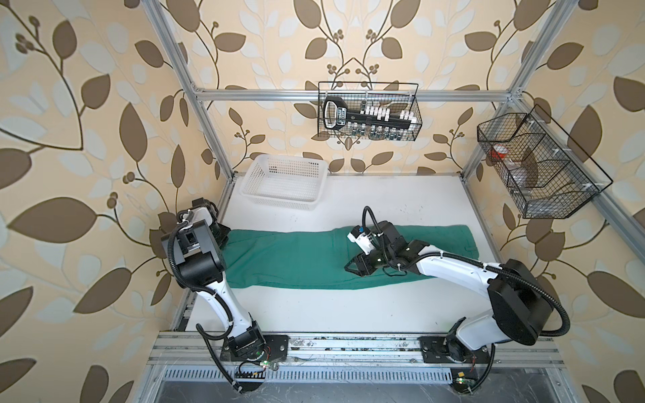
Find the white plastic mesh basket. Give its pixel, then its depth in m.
(296, 183), 1.192 m
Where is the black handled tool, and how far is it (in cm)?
(336, 116), 87.0 cm
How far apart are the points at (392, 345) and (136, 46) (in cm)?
114.9
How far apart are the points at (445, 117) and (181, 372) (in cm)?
127.5
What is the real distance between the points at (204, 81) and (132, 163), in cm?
41.9
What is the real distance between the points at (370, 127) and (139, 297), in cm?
89.7
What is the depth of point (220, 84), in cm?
92.2
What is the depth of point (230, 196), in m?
1.163
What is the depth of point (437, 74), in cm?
89.1
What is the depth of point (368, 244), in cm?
77.1
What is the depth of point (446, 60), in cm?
85.0
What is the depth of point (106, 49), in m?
0.604
